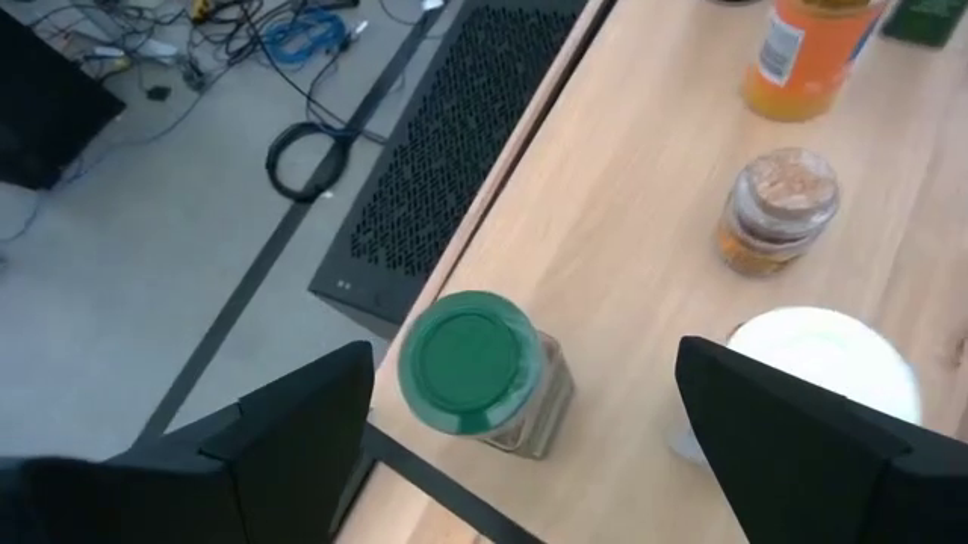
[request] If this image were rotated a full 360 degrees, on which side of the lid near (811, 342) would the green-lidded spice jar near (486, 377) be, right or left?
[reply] left
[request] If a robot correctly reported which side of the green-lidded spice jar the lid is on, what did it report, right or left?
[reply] right
